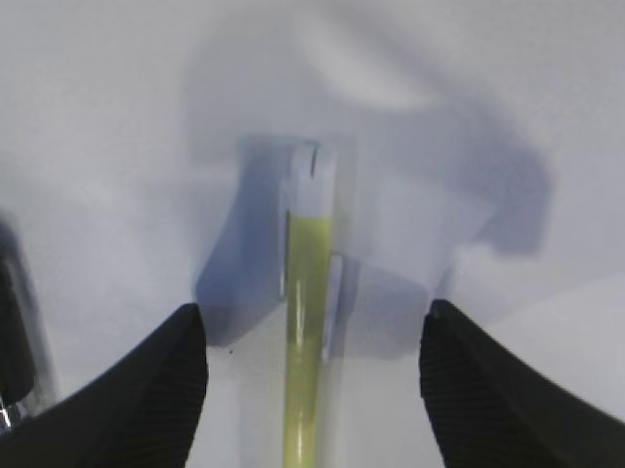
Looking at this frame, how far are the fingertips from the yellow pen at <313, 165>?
roughly 4.3 centimetres
